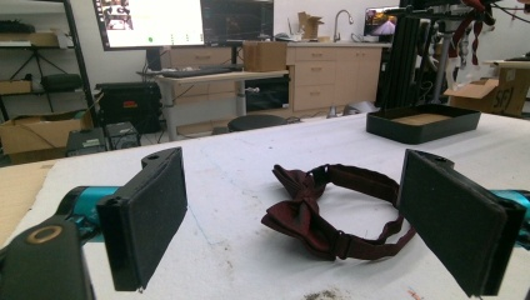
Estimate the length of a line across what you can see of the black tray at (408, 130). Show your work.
Actual size ≈ 20.3 cm
Edge pixels: (366, 130), (479, 117)
Size in pixels = √((479 - 366)² + (130 - 117)²) = 114 px
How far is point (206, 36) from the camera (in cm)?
181.4
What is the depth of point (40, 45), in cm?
223.7
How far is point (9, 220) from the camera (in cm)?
24.4
